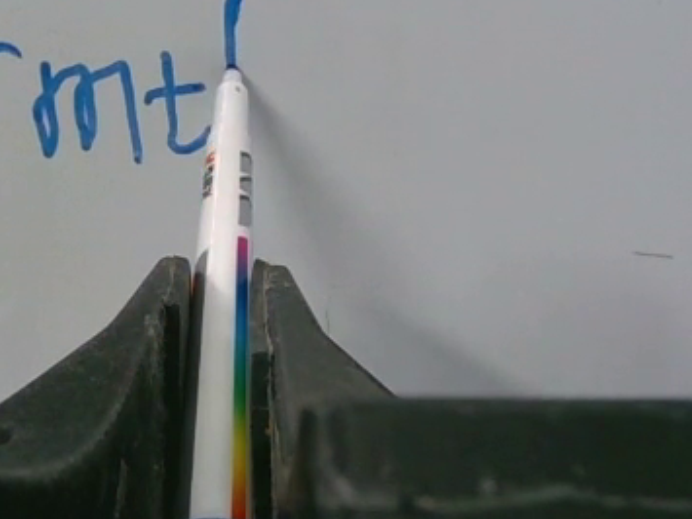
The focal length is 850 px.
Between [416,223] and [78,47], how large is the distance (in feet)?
0.323

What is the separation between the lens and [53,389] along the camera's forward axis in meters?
0.091

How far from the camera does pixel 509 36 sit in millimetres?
206

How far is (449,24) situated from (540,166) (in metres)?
0.046

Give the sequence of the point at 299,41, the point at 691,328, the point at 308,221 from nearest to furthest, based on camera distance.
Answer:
the point at 299,41, the point at 308,221, the point at 691,328

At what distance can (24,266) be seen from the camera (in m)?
0.227

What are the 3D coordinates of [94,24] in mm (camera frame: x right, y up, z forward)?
(-61, 57, 197)

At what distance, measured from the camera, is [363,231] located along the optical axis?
0.229 m

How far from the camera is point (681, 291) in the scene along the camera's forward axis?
0.801 feet

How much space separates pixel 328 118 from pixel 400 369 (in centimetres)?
8.0

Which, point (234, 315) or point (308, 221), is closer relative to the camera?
point (234, 315)

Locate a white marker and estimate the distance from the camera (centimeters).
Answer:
(219, 281), 13.8 centimeters

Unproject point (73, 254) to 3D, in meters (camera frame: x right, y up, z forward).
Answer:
(-0.075, 0.001, 0.227)

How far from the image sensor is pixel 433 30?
0.669 feet

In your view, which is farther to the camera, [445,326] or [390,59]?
[445,326]

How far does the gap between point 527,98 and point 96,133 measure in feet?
0.359

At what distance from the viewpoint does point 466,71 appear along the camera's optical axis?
0.209 meters

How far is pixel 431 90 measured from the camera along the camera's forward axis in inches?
8.32
